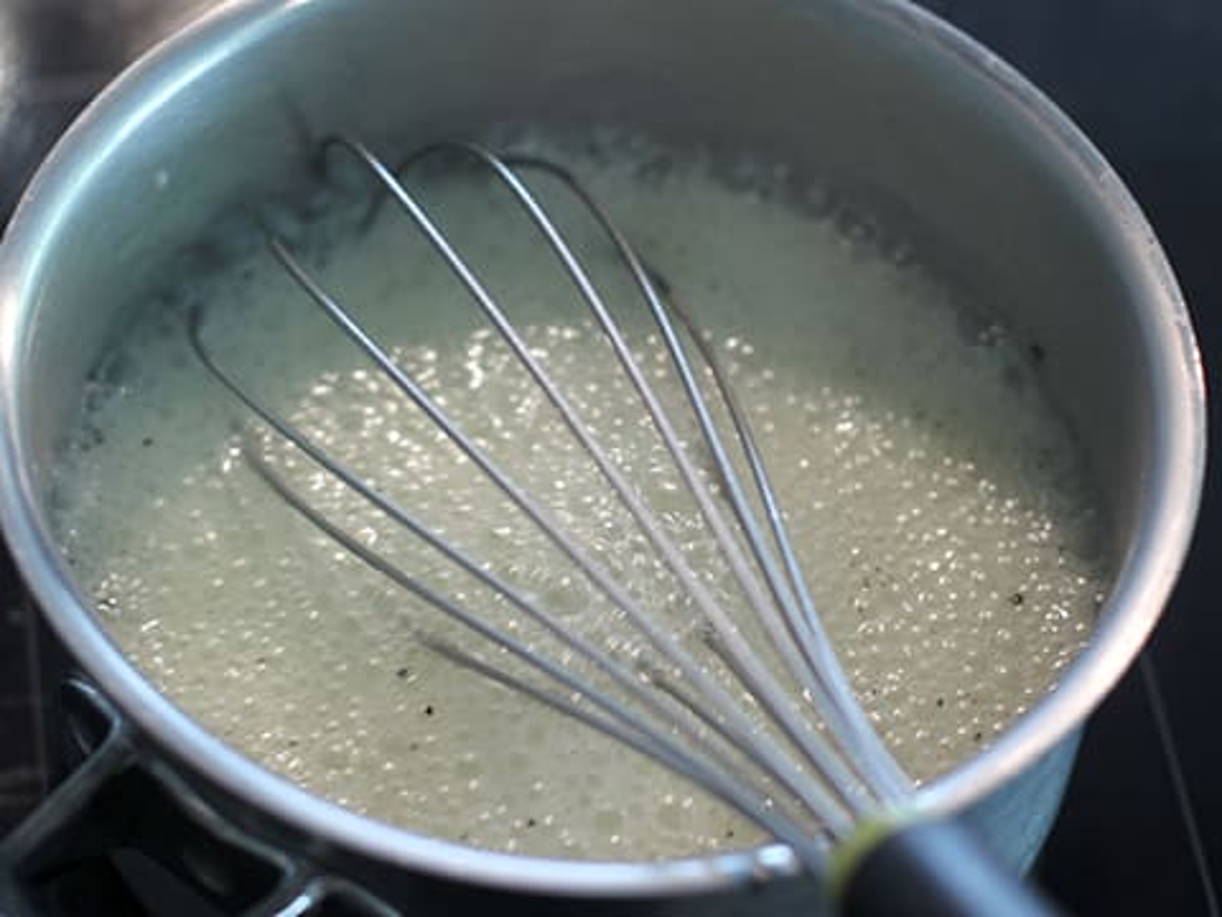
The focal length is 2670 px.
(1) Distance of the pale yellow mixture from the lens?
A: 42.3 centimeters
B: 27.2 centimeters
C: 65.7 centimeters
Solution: A
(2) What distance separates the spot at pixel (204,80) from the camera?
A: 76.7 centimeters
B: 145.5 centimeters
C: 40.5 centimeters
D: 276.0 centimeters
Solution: C
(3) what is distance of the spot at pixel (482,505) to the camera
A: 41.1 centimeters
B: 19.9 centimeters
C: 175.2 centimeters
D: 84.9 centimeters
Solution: A
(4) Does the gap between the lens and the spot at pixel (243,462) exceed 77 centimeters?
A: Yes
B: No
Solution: B
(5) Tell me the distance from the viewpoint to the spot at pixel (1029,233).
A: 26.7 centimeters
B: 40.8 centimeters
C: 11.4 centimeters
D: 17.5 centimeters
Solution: B
